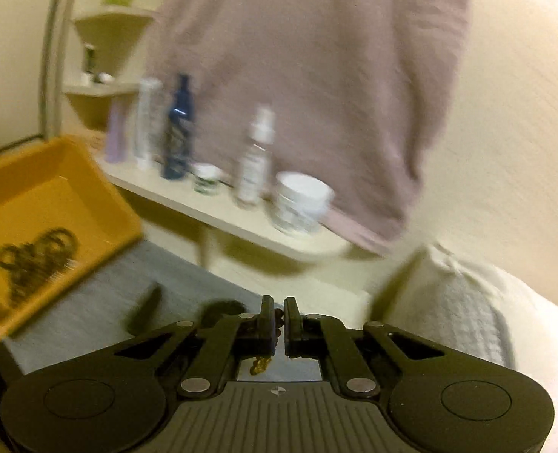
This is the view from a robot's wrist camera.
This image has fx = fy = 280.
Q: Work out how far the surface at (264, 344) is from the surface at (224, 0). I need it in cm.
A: 39.0
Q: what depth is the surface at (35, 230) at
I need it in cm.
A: 28.5
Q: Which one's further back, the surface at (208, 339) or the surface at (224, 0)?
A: surface at (224, 0)
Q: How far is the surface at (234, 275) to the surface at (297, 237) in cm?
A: 12.2
